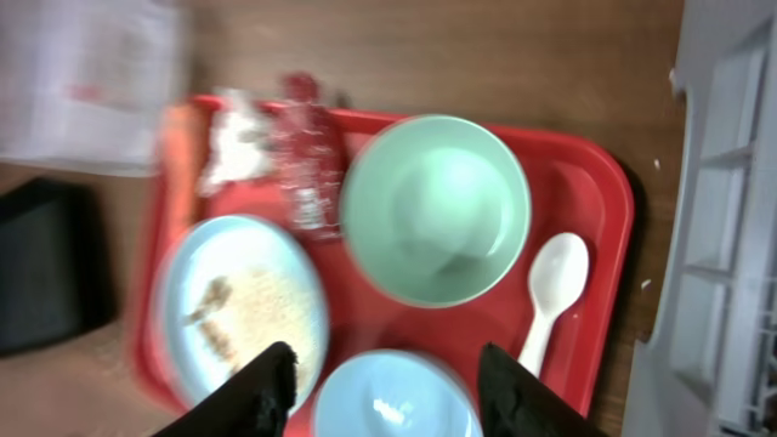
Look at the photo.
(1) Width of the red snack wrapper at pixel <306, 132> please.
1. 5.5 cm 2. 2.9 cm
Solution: 1
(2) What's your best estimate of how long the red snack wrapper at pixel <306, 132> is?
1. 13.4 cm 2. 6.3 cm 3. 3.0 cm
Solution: 1
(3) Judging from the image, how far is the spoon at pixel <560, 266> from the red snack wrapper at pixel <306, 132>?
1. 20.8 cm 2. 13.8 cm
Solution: 1
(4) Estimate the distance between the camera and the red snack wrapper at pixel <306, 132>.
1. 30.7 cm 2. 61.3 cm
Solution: 1
